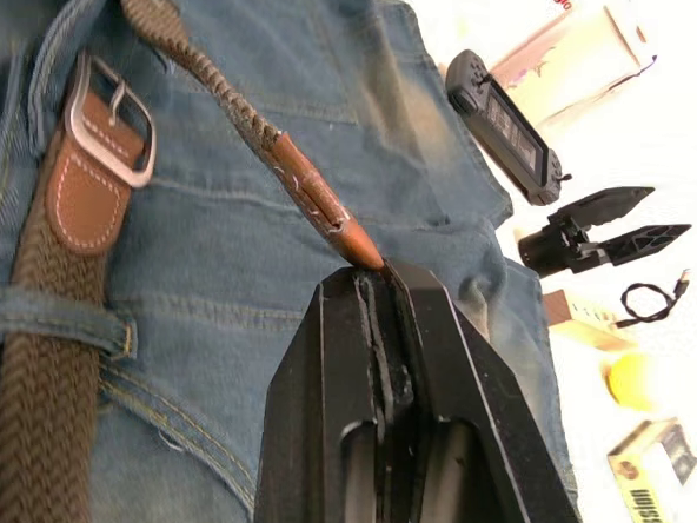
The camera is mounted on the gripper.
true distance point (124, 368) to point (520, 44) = 0.65 metres
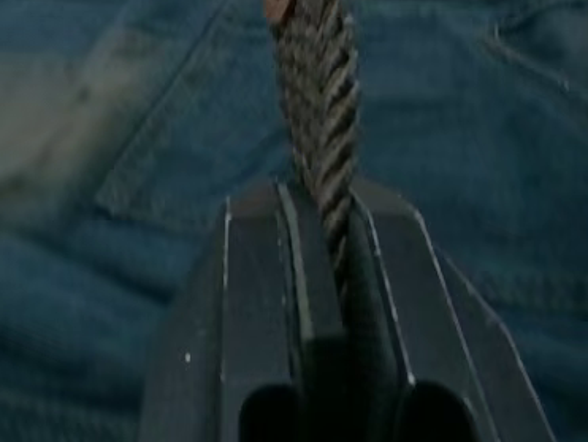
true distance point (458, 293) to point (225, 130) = 0.21 metres
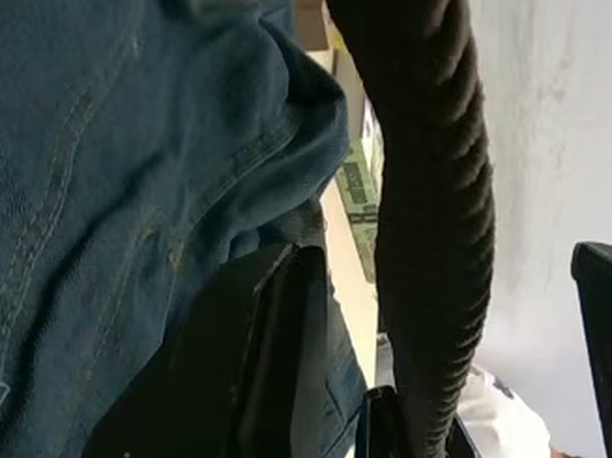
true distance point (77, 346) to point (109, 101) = 0.08 metres
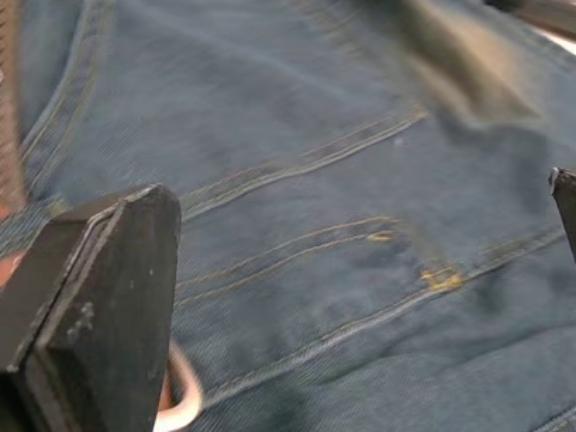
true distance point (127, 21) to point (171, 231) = 0.22 metres
